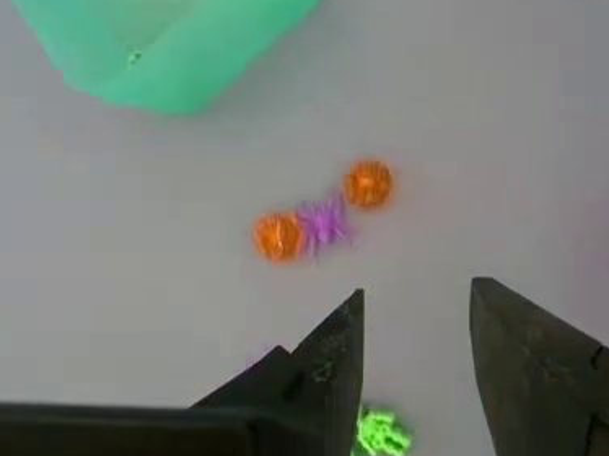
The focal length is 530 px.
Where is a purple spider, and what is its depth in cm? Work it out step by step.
Position in the image: (323, 215)
Endpoints: (318, 202), (330, 243)
Apparent size = sqrt((330 - 318)^2 + (243 - 202)^2) = 43 px
Actual size: about 2.0 cm
Depth = focal length * actual size / apparent size = 530 * 2.0 / 43 = 24.7 cm
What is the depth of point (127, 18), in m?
0.29
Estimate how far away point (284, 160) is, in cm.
26.4
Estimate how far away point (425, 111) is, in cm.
25.2
